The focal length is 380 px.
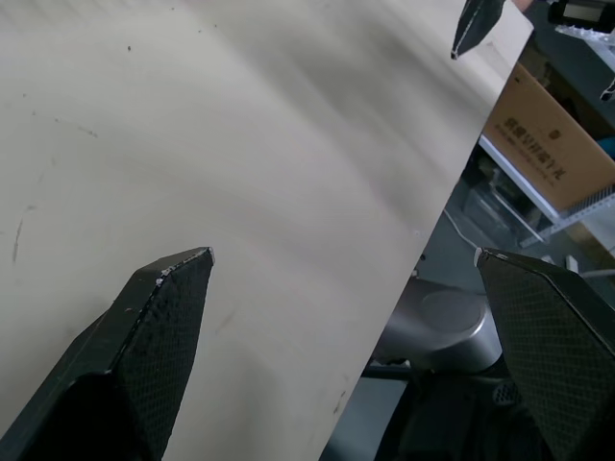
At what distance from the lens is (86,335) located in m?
0.063

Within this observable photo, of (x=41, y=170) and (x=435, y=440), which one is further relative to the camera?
(x=435, y=440)

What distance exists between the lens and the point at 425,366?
0.372 metres

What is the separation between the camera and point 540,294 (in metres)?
0.073

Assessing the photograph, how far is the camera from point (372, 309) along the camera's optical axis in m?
0.151

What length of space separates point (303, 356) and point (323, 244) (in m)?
0.046

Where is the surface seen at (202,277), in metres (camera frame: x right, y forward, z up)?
(-0.026, 0.092, -0.011)

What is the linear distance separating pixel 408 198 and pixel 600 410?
0.146 meters

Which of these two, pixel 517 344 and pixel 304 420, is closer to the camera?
pixel 517 344

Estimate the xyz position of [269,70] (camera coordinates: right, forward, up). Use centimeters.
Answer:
(-2.0, 19.0, 8.2)

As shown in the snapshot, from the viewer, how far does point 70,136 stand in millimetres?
120

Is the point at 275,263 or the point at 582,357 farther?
the point at 275,263

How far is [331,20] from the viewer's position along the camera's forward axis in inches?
9.78

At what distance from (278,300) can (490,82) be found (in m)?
0.335

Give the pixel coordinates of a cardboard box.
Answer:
(552, 133)

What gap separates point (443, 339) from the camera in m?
0.351

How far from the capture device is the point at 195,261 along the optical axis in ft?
0.286

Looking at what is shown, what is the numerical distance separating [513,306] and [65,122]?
14.0cm
